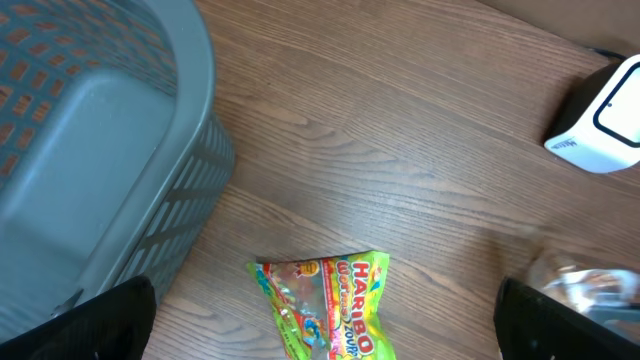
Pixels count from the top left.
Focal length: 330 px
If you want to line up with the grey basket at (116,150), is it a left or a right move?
Left.
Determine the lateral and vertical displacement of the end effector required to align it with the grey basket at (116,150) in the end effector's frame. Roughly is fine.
Left by 28cm, down by 8cm.
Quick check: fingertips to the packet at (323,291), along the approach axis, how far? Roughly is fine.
22cm.
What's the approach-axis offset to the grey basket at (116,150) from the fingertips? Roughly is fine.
33cm.
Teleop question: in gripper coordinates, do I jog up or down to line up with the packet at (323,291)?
Down.
